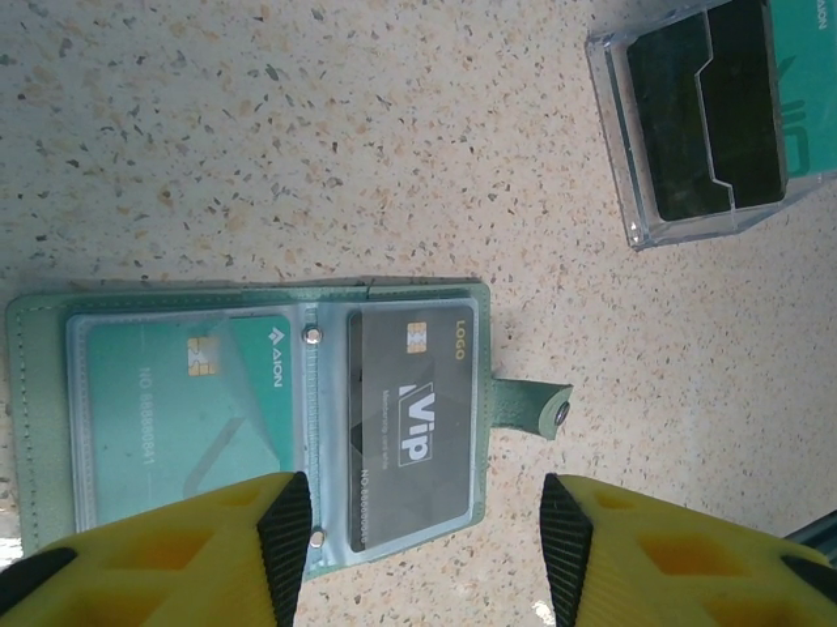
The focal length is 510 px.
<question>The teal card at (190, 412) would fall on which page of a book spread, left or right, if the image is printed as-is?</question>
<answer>left</answer>
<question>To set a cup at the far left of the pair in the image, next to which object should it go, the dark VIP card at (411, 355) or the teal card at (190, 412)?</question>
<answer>the teal card</answer>
